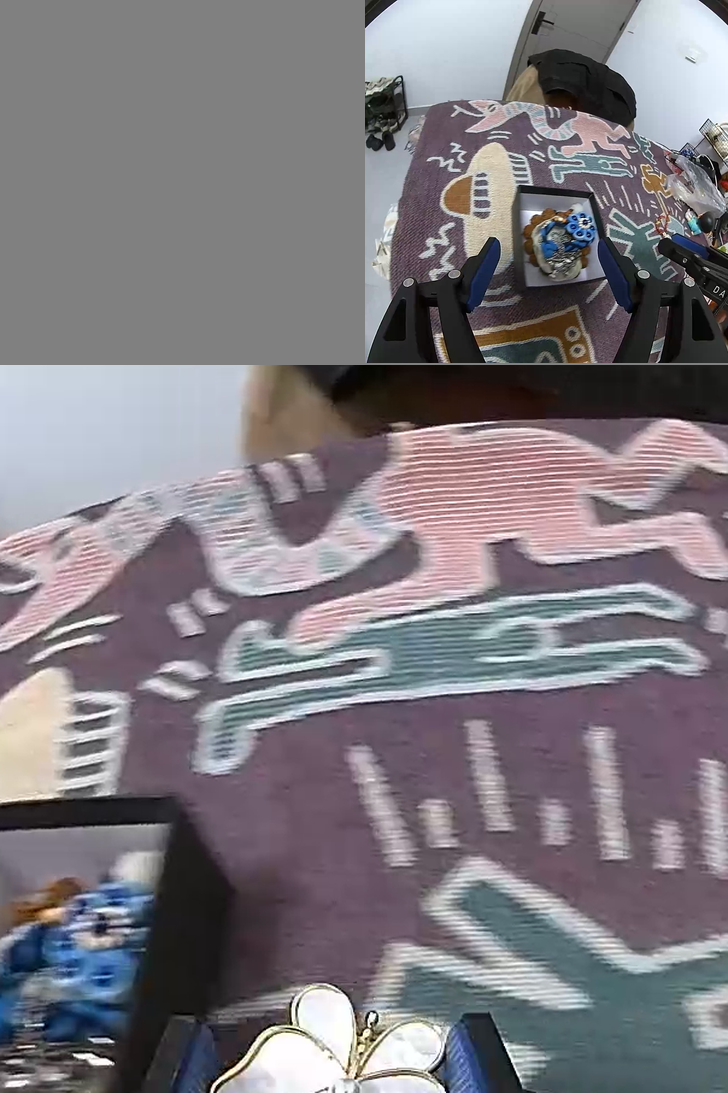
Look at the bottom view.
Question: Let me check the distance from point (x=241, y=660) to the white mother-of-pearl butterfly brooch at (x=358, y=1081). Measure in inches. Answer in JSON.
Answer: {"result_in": 10.2}

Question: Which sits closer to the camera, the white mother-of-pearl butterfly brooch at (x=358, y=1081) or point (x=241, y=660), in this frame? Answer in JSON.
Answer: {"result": "white mother-of-pearl butterfly brooch at (x=358, y=1081)"}

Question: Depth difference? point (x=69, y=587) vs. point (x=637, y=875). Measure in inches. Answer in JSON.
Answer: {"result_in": 7.1}

